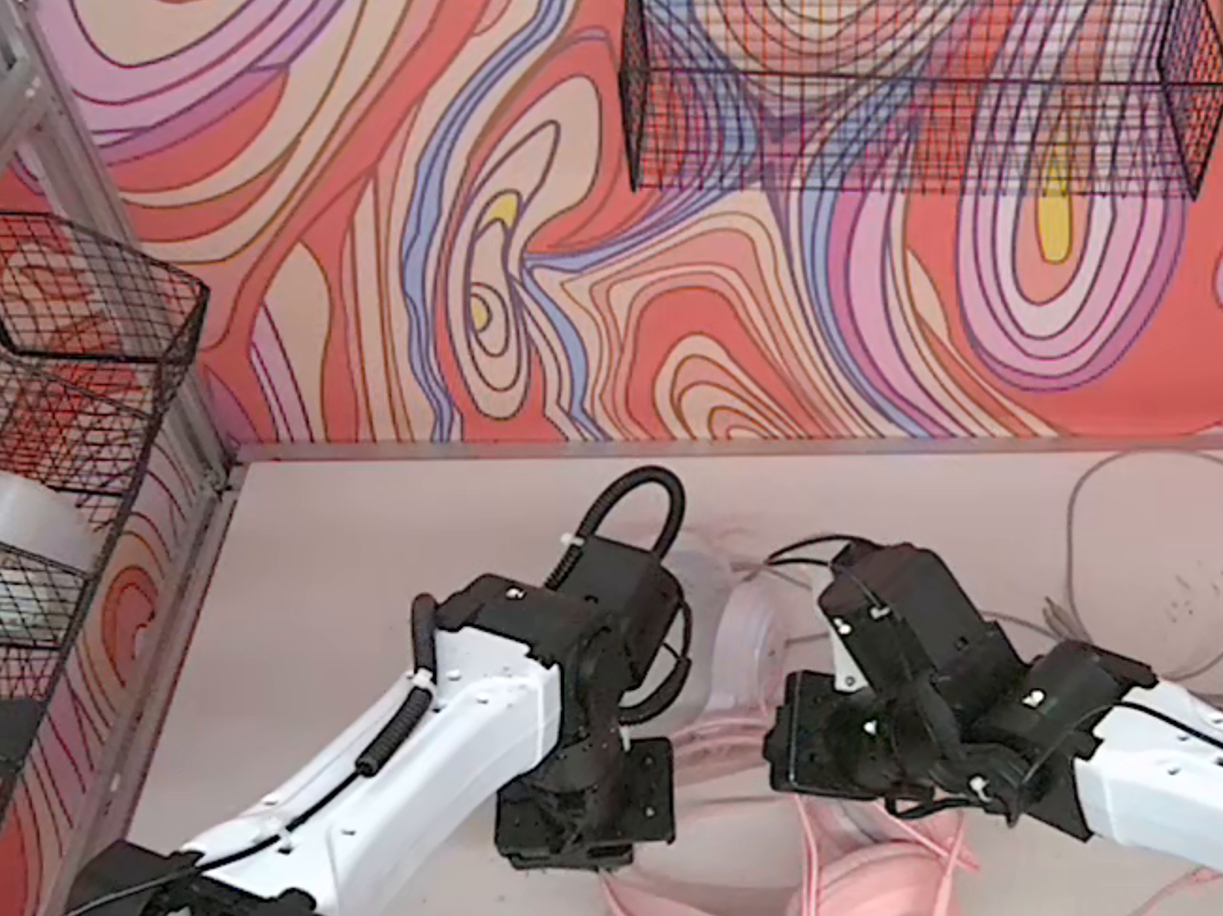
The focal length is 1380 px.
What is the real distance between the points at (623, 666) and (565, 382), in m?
0.604
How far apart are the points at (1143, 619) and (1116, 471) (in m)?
0.178
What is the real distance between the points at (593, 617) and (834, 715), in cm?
17.5
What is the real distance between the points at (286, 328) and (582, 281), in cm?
25.8
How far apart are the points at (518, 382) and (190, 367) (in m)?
0.348
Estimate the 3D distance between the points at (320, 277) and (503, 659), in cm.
66.1
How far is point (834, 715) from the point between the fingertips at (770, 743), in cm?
10.7
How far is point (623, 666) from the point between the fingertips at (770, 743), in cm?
19.9
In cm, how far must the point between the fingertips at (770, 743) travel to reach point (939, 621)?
22.9
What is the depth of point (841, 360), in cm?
122.1
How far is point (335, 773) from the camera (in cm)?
53.5
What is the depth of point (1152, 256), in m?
1.155
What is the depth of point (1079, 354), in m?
1.223
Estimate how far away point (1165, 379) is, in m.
1.247
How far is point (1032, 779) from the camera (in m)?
0.623
